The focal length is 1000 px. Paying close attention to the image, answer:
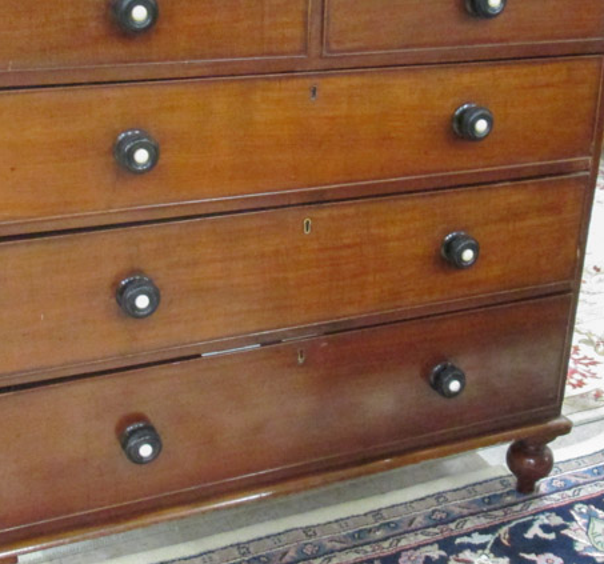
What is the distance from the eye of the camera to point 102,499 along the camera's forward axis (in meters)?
1.27

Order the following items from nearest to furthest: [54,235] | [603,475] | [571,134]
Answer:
[54,235] → [571,134] → [603,475]

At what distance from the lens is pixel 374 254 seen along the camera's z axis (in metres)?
1.31

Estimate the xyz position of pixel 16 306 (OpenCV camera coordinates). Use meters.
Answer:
(-0.32, 0.03, 1.11)

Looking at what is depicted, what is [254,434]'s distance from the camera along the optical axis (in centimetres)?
133

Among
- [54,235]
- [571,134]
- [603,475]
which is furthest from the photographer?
[603,475]

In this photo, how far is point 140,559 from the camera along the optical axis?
144 cm

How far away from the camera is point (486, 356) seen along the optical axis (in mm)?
1460

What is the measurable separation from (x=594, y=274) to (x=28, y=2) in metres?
1.75

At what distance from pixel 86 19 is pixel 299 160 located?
312 millimetres

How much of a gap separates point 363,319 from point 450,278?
14 cm

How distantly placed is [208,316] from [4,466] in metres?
0.30

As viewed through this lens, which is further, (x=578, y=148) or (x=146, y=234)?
(x=578, y=148)

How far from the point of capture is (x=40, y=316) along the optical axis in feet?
3.71

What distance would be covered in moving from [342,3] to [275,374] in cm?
48

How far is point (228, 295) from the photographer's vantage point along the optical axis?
1.23 m

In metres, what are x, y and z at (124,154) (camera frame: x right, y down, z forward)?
(-0.19, -0.14, 1.08)

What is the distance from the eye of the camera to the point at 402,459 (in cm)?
145

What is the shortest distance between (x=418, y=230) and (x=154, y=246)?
37cm

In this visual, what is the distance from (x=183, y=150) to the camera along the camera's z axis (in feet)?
3.70

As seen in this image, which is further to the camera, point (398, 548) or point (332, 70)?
point (398, 548)

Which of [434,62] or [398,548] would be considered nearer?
[434,62]

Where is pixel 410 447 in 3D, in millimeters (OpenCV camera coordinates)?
(156, 239, 1459)
